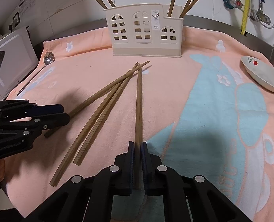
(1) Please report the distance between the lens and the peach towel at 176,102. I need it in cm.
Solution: 17.0 cm.
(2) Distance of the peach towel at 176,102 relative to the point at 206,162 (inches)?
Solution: 3.7 in.
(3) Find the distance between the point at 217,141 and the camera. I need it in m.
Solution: 0.120 m.
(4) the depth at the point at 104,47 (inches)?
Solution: 14.6 in.
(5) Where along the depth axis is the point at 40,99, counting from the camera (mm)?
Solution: 219 mm.
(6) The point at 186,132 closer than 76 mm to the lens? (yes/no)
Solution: No.
